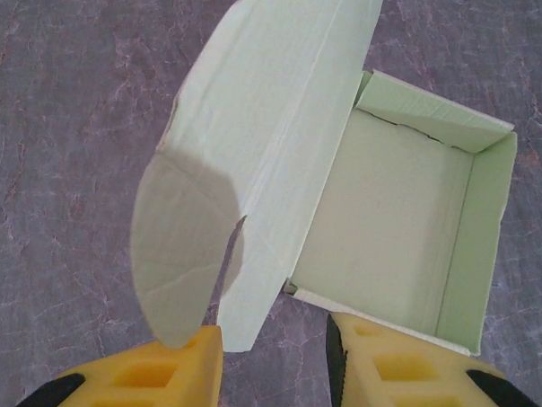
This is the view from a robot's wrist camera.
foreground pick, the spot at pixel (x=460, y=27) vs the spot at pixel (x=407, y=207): the spot at pixel (x=407, y=207)
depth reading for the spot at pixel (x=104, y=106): 0.24 m
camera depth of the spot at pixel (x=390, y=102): 0.24 m
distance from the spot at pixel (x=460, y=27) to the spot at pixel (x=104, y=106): 0.29 m
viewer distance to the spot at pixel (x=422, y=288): 0.23 m
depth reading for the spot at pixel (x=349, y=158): 0.25 m
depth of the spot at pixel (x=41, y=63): 0.25 m
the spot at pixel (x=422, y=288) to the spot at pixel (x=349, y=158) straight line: 0.10 m
